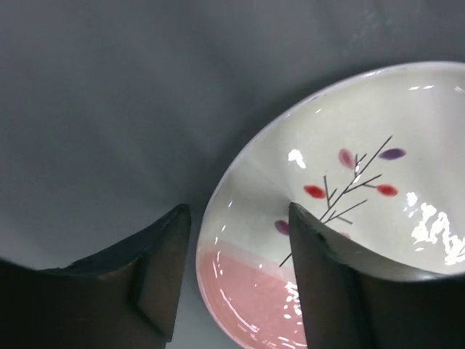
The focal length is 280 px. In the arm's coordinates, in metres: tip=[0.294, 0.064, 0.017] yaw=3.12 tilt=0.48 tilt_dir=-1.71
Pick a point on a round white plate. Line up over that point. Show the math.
Round white plate: at (367, 153)
Spot straight below the gripper: (238, 211)
Error right in the picture: about 0.065 m
Error up in the picture: about 0.030 m
Picture right, in the arm's axes = (cos(yaw), sin(yaw)) = (cos(3.12), sin(3.12)) = (-1.000, 0.022)
Picture up, in the arm's axes = (-sin(yaw), cos(yaw)) = (-0.022, -1.000)
Move = error right * picture right + error up * picture up = 0.065 * (-1.000, 0.022) + 0.030 * (-0.022, -1.000) = (-0.066, -0.029) m
Target = tip + move = (0.294, 0.064) + (-0.066, -0.029) = (0.228, 0.035) m
Length of the move = sqrt((-0.066)^2 + (-0.029)^2) = 0.072 m
Lined up to begin with (within 0.02 m)? 0.072 >= 0.02, so no
